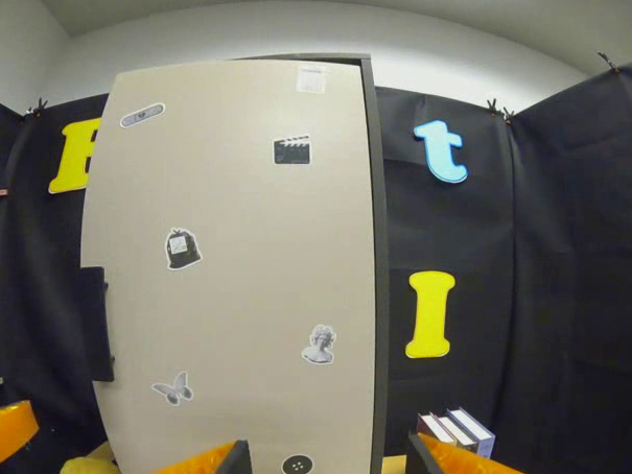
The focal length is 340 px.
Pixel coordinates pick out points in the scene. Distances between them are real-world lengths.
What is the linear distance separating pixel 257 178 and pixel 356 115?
15.0 centimetres

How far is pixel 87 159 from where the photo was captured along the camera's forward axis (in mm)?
776

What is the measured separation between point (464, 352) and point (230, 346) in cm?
82.0

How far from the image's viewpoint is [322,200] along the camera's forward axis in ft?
1.137

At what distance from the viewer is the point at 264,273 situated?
1.053ft

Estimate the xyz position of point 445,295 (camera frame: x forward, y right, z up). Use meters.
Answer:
(0.899, 0.374, -0.183)

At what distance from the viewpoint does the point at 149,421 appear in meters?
0.271

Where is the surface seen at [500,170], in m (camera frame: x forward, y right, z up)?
(0.990, 0.612, 0.278)

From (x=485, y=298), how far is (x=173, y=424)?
0.915 meters

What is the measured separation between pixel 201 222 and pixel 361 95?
26.1 cm

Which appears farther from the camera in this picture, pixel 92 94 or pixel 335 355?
pixel 92 94

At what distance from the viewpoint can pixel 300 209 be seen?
34.0cm

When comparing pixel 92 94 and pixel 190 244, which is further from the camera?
pixel 92 94

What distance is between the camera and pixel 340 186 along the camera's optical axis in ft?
1.162

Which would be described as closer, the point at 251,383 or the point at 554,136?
the point at 251,383

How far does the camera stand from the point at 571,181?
0.735 metres

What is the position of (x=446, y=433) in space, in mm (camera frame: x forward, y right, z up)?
(441, 225, -367)

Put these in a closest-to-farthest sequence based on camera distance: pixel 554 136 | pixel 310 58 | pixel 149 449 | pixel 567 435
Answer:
pixel 149 449 < pixel 310 58 < pixel 567 435 < pixel 554 136

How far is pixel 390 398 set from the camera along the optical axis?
2.762 feet

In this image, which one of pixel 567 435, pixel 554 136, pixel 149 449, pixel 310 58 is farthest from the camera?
pixel 554 136

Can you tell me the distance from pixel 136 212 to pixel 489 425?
1.162 m

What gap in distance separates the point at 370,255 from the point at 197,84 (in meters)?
0.304

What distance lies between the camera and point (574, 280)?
70.2 centimetres
